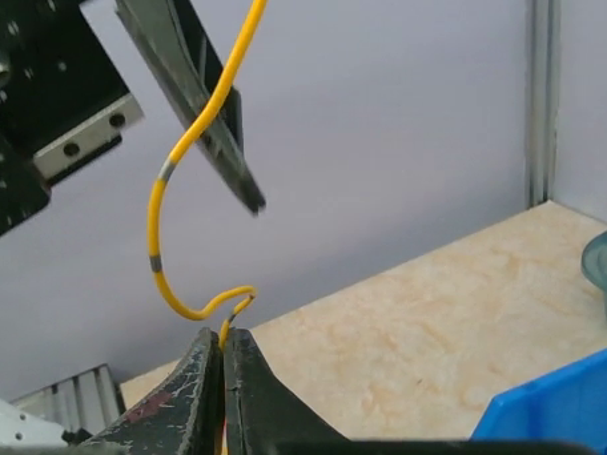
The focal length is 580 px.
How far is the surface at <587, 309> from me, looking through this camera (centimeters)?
Depth: 71.0 cm.
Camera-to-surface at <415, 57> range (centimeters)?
Somewhere near 80.3 cm.
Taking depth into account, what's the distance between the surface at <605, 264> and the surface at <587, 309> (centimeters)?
Estimated: 6.9 cm.
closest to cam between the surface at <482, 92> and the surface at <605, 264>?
Going with the surface at <605, 264>.
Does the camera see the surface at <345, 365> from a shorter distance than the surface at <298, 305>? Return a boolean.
True
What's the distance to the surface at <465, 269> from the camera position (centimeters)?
That's 82.3 cm.
